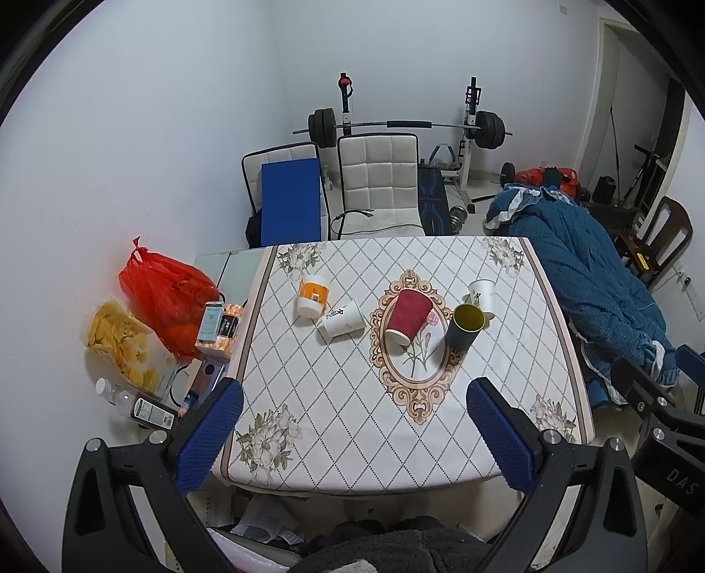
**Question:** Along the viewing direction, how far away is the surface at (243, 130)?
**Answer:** It's about 115.3 centimetres away.

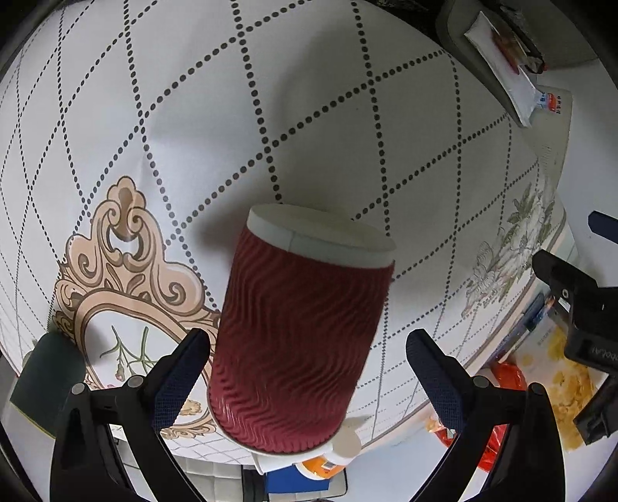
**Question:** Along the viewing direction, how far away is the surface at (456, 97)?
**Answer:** It's about 9.7 centimetres away.

